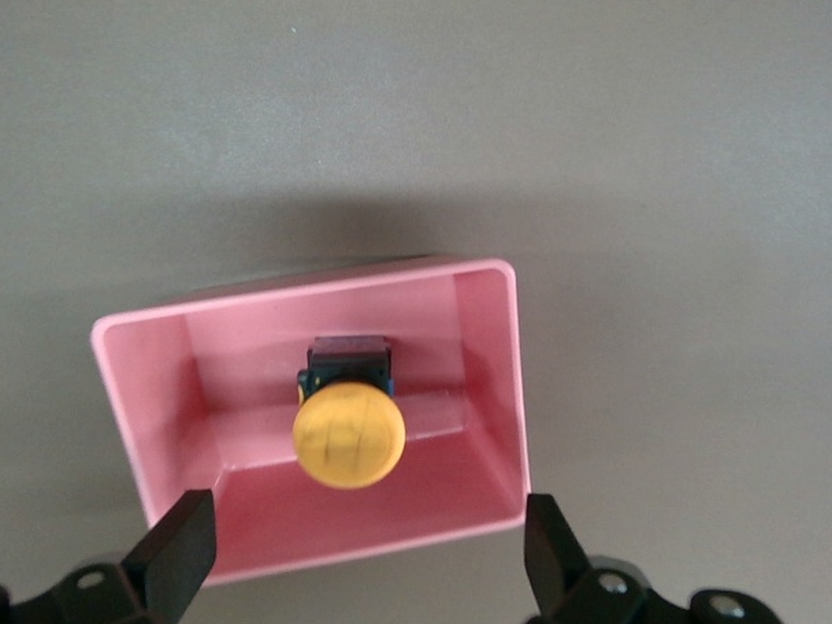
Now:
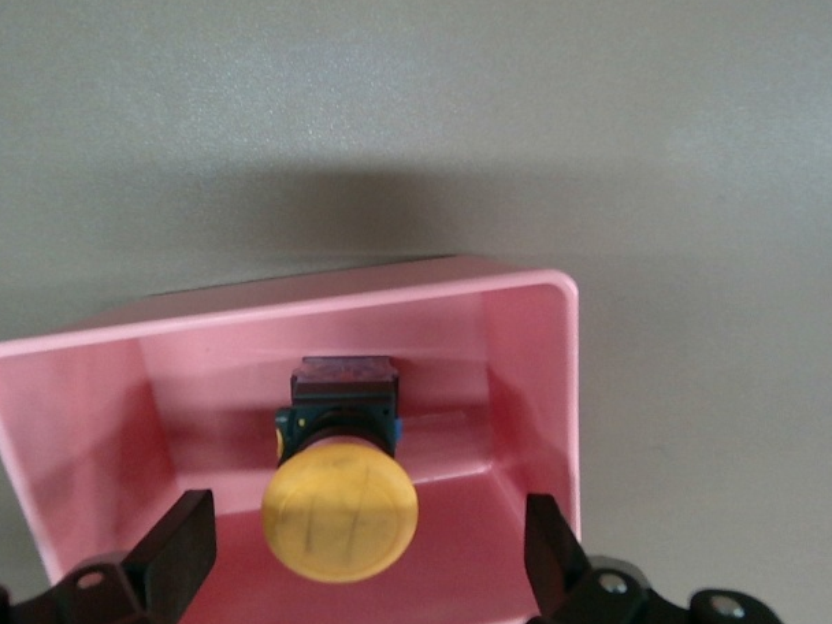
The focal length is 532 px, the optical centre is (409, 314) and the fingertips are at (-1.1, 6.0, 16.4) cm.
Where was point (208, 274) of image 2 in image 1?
[241, 273]
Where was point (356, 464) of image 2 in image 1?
[360, 396]
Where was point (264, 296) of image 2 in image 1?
[284, 283]
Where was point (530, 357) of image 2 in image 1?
[488, 330]
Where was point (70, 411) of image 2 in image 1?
[148, 373]
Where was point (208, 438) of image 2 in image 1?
[241, 407]
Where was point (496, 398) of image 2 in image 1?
[468, 369]
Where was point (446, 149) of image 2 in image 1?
[424, 173]
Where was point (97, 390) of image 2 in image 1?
[162, 360]
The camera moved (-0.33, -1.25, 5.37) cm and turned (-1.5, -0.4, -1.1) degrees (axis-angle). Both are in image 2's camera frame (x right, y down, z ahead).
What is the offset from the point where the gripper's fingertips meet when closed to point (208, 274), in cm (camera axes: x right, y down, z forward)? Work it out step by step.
Same point in image 1: (241, 273)
Lens distortion: small
Corrected for the turn = (241, 273) rotated by (1.5, 0.4, 1.1) degrees = (246, 256)
Disparity in x = 246 − 208 = 38 px
Pixels from centre = 246 − 409 = -163 px
Depth = (focal length × move right − pixels from centre × move ahead) / disparity = (532 × (-0.33) − (-163) × 5.37) / 38 = (-175.56 − (-875.31)) / 38 = 699.75 / 38 = 18.4 cm
Right of the camera = (x − centre x) × depth / focal length = (208 − 409) × 18.4 / 532 = -7.0 cm
Down from the camera = (y − centre y) × depth / focal length = (274 − 314) × 18.4 / 532 = -1.4 cm
Offset = (right, down, depth) − fingertips = (-7.0, -1.4, 18.4) − (-1.1, 6.0, 16.4) = (-5.9, -7.4, 2.0) cm
If I closed now, would that point be between the fingertips? no
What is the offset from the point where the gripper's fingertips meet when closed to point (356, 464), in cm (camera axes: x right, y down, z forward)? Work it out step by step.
Same point in image 1: (360, 396)
Lens distortion: small
Corrected for the turn = (360, 396) rotated by (1.5, 0.4, 1.1) degrees = (362, 381)
Disparity in y = 381 − 464 = -83 px
Pixels from centre = 381 − 314 = 67 px
Depth = (focal length × move down − pixels from centre × move ahead) / disparity = (532 × (-1.25) − 67 × 5.37) / (-83) = (-665 − 359.79) / (-83) = -1024.79 / (-83) = 12.3 cm
Right of the camera = (x − centre x) × depth / focal length = (356 − 409) × 12.3 / 532 = -1.2 cm
Down from the camera = (y − centre y) × depth / focal length = (464 − 314) × 12.3 / 532 = 3.5 cm
Offset = (right, down, depth) − fingertips = (-1.2, 3.5, 12.3) − (-1.1, 6.0, 16.4) = (-0.1, -2.5, -4.1) cm
If I closed now, would that point be between the fingertips? no
